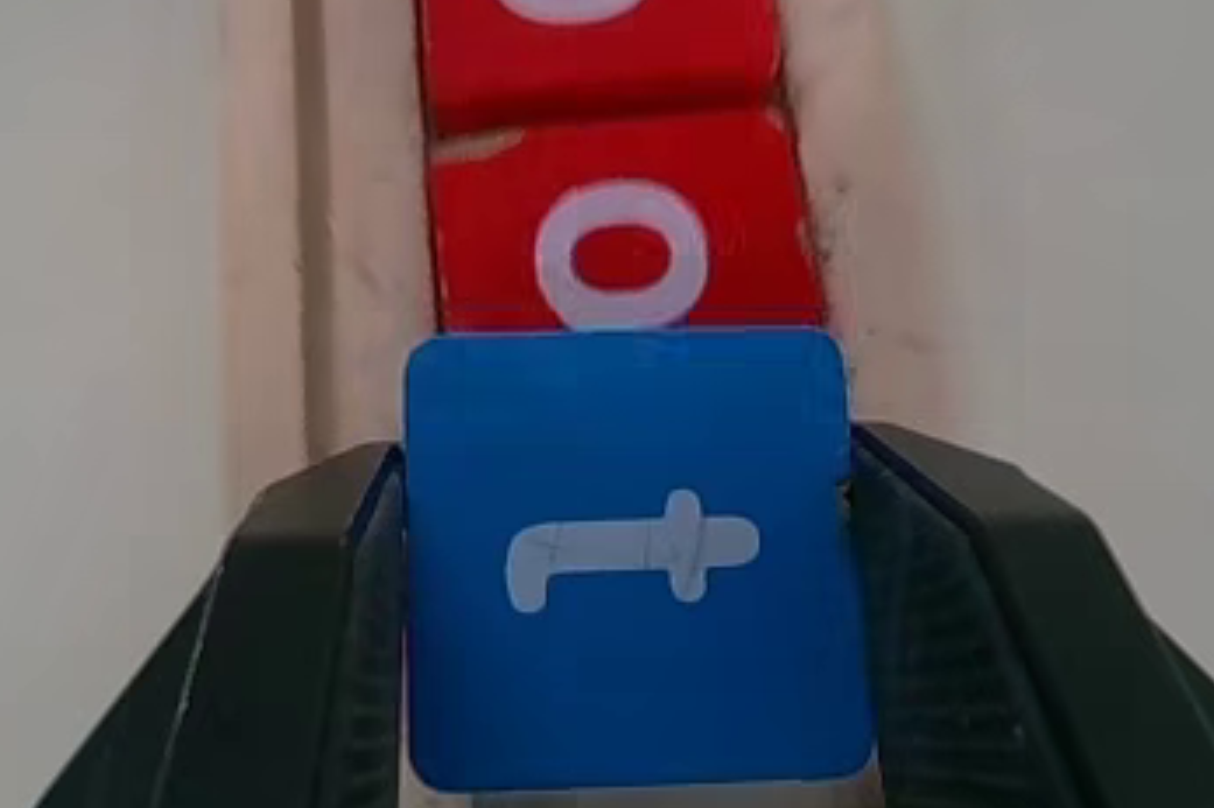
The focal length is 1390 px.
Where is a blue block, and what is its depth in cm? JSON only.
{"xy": [627, 540], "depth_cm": 9.4}
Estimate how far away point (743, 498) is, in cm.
9.5
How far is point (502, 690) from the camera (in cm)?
9.2
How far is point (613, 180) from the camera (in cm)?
11.8
